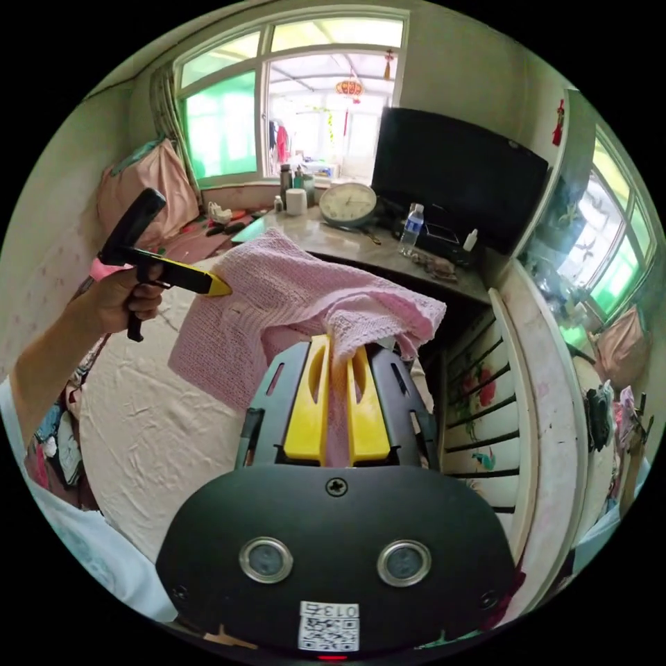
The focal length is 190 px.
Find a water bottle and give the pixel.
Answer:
[411, 229]

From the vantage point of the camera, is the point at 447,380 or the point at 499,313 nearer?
the point at 499,313

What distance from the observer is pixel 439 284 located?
25.75 inches

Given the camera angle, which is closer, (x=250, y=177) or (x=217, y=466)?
(x=217, y=466)

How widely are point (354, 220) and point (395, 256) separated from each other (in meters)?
0.282

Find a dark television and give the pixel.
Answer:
[458, 177]

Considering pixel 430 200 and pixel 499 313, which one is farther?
pixel 430 200

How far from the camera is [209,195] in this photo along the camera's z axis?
1.104 m

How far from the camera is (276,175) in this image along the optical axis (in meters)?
1.039

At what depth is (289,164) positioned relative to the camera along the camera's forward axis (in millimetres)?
836

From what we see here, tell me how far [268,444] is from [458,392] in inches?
37.66

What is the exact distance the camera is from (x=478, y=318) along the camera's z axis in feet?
2.420

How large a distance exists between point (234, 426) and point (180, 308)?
0.468m

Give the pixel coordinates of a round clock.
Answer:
(347, 203)

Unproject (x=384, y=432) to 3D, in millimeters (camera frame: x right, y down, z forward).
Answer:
(18, 34, 65)

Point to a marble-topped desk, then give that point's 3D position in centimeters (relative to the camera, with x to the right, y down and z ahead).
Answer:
[333, 243], at (-0.7, -39.9, 75.9)

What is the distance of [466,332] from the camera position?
82.8 cm

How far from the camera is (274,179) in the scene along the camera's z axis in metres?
1.040

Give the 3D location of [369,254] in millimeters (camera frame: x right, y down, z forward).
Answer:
(135, -330, 722)

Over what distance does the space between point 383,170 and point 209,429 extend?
1.230m

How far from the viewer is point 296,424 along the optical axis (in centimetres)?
6.8
